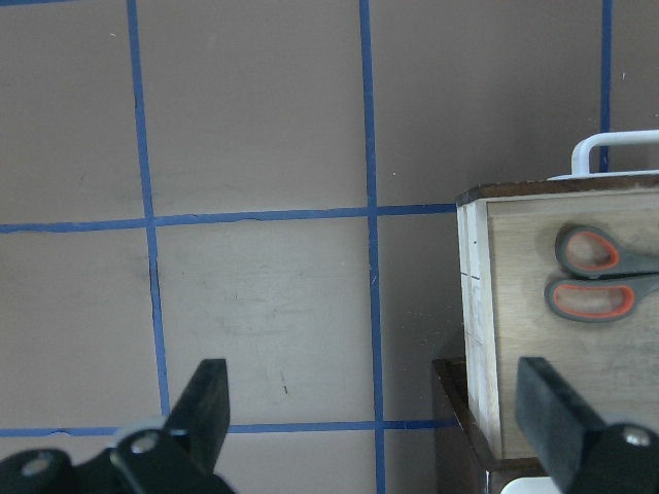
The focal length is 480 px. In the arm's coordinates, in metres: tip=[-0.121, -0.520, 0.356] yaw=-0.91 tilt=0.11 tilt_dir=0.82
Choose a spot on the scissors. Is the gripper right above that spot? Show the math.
Scissors: pixel (621, 277)
Going straight down, the gripper lands at: (362, 249)
Offset right in the image ≈ 0.205 m
Offset up in the image ≈ -0.011 m
Image right, in the arm's axes = (cos(yaw), sin(yaw)) = (cos(-0.91), sin(-0.91)) = (0.614, -0.790)
Image up, in the arm's axes = (-sin(yaw), cos(yaw)) = (0.790, 0.614)
Move = offset right * image right + offset up * image up = 0.205 * (0.614, -0.790) + (-0.011) * (0.790, 0.614) = (0.117, -0.169) m
Goal = tip + move = (-0.121, -0.520) + (0.117, -0.169) = (-0.004, -0.689) m
Distance to move = sqrt(0.117^2 + (-0.169)^2) = 0.206 m
Lined up (within 0.02 m)? 0.206 >= 0.02, so no
